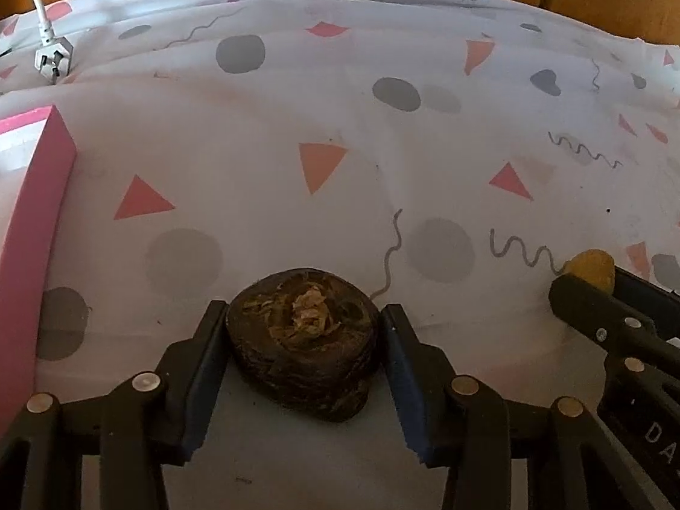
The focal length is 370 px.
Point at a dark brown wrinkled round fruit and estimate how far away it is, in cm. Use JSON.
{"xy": [301, 329], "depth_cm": 9.7}
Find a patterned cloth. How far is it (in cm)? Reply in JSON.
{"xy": [426, 144], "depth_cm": 18.7}
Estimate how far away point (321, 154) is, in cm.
17.6
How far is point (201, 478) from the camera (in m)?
0.085
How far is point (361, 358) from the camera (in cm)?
9.7
